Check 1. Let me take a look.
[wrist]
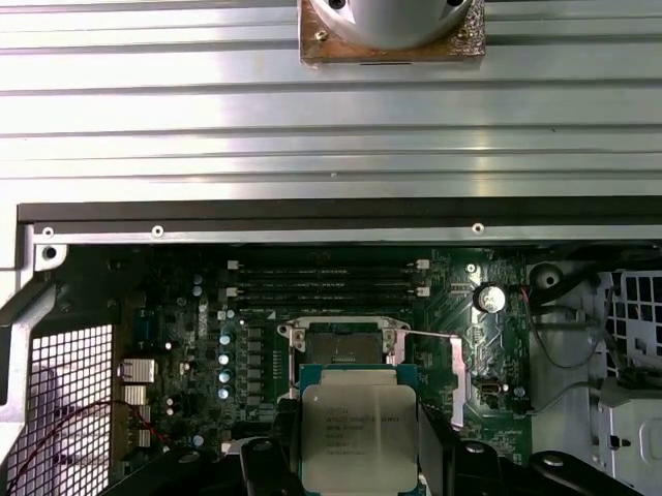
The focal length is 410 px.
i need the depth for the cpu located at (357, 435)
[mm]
150
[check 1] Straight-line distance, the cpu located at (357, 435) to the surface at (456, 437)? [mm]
44
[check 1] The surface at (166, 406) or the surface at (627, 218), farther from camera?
surface at (166, 406)
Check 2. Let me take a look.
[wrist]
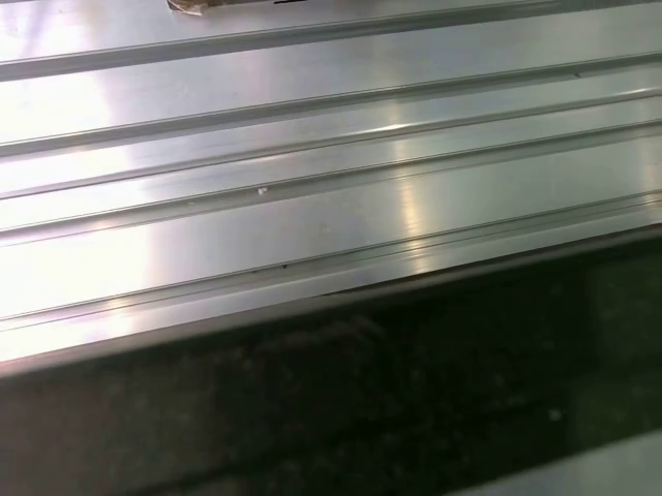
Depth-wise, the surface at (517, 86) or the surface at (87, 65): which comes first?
surface at (87, 65)
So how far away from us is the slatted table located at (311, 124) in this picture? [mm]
211
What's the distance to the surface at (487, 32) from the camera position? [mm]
226
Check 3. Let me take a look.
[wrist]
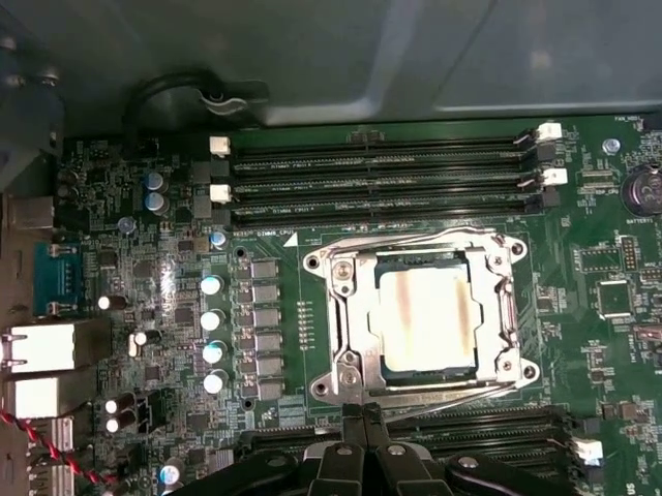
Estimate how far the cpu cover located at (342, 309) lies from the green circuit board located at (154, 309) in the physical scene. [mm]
82
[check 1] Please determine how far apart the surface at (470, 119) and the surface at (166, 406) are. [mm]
341
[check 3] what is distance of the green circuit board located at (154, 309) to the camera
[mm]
179
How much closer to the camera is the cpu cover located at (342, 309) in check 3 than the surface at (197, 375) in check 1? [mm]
143
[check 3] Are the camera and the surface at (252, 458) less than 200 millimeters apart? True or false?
True.
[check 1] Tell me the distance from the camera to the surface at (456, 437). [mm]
117
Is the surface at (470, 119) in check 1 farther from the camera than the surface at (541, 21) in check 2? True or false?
True.
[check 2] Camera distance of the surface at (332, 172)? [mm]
211
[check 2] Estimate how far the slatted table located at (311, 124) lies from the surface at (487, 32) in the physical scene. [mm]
113
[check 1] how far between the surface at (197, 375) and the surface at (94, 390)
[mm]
74
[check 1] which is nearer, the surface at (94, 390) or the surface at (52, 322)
surface at (52, 322)
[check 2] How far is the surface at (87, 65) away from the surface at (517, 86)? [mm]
226
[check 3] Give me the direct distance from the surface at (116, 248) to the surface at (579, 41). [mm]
197
